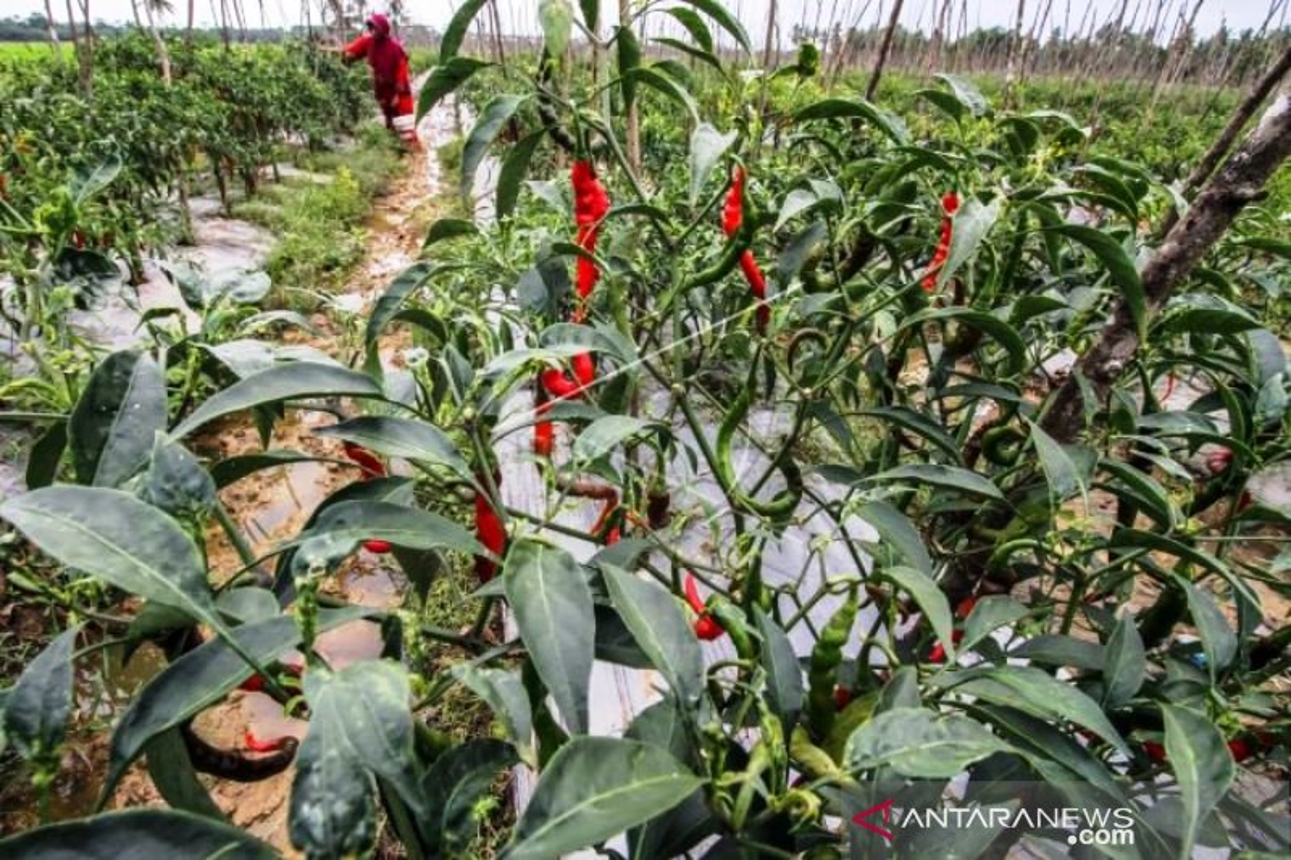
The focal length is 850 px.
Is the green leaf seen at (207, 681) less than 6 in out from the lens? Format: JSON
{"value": false}
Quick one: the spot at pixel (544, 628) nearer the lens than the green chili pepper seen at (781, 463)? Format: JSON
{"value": true}
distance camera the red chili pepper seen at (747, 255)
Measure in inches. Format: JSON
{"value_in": 23.6}
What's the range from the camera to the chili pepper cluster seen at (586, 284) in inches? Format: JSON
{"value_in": 24.5}
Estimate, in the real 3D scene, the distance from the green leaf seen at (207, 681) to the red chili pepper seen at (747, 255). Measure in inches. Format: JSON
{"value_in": 16.9}
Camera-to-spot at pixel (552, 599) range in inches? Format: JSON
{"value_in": 13.0}
